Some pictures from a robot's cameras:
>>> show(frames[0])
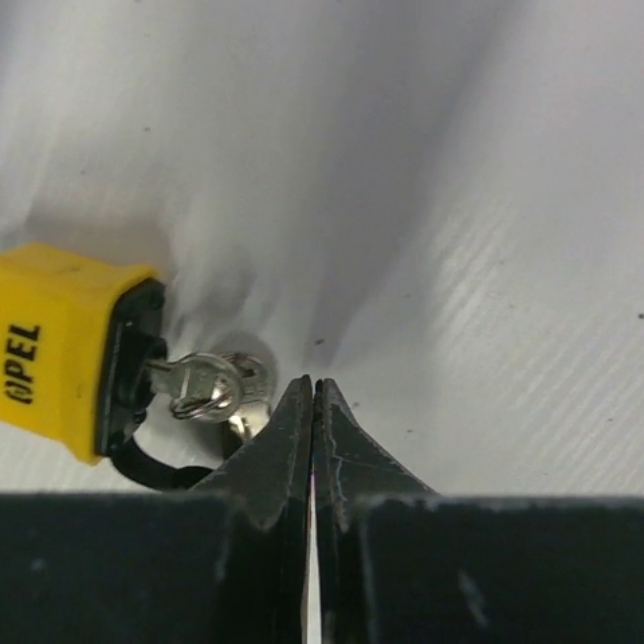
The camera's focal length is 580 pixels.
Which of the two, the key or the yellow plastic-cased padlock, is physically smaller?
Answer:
The key.
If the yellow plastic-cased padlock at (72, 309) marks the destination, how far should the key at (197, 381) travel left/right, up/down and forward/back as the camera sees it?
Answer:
23 millimetres left, then 17 millimetres up, then 20 millimetres back.
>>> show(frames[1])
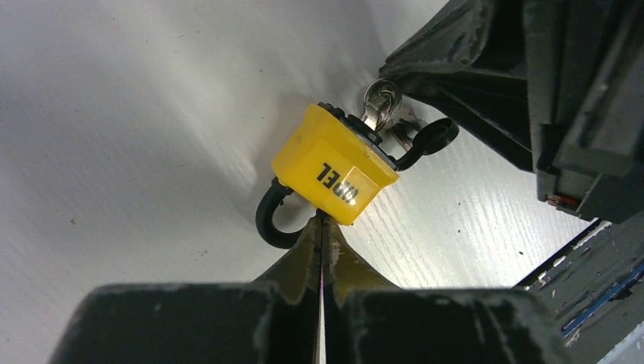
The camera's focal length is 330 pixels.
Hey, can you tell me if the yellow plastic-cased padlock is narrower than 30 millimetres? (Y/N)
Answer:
N.
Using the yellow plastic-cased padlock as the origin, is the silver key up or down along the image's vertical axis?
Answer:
Up.
